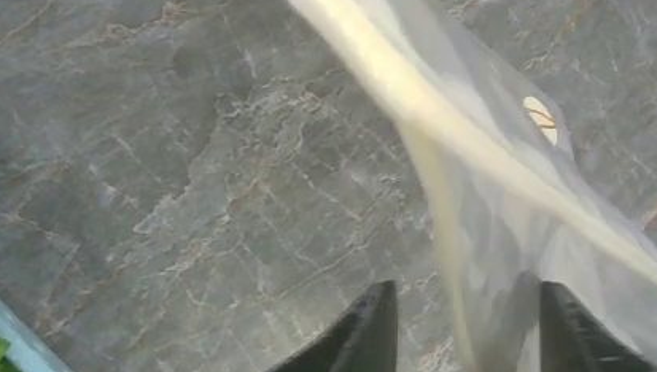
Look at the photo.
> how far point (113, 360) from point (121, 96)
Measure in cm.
Approximately 10.8 centimeters
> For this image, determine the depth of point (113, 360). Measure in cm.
Approximately 30.2 centimeters
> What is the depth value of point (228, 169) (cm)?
Approximately 31.5 centimeters
